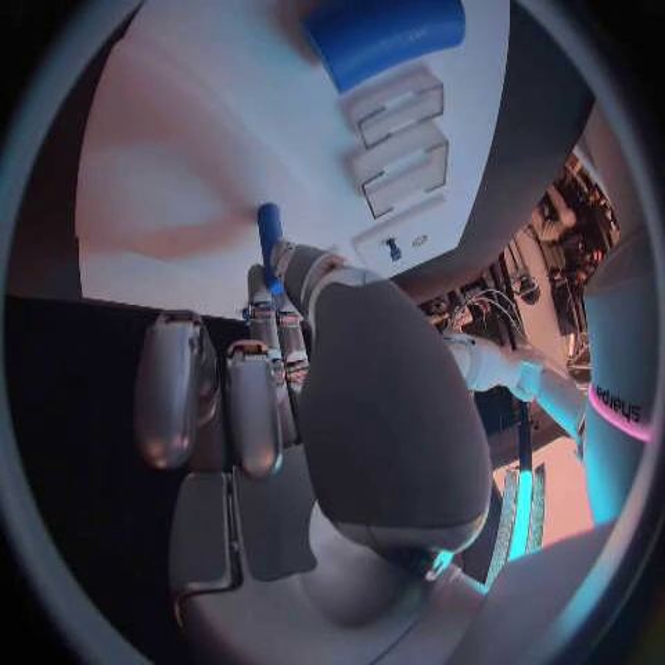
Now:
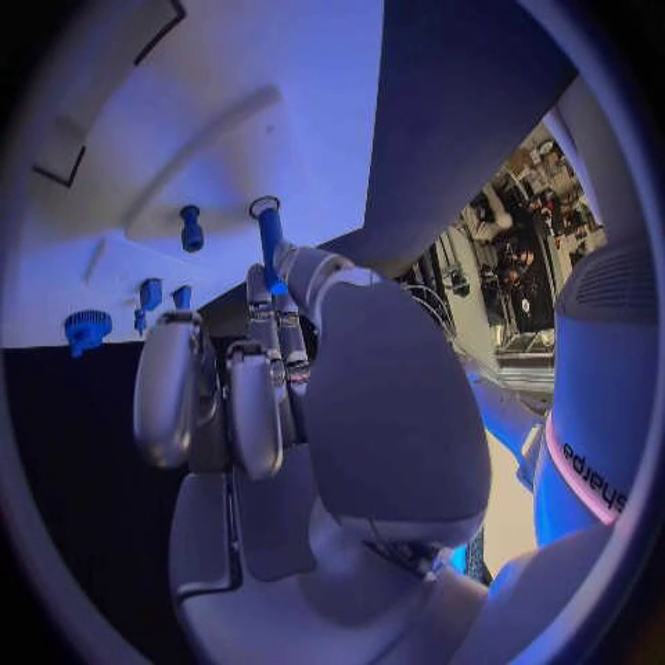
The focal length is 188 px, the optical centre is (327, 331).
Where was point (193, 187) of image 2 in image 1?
[399, 229]
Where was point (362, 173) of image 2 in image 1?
[464, 220]
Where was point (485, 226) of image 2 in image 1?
[550, 225]
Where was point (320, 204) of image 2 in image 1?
[441, 237]
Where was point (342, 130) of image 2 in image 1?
[461, 206]
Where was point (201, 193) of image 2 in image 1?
[400, 231]
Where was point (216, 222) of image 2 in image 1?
[396, 245]
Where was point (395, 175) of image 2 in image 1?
[479, 217]
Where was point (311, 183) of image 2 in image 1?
[441, 228]
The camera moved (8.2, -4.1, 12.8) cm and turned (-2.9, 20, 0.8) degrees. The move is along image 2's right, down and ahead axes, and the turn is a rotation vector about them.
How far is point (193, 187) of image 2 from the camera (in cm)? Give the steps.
In image 1: (399, 229)
Lens distortion: too large to triangulate
Depth ≈ 7.4 cm
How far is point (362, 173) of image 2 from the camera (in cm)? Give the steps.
In image 1: (464, 220)
Lens distortion: too large to triangulate
Depth ≈ 12.5 cm
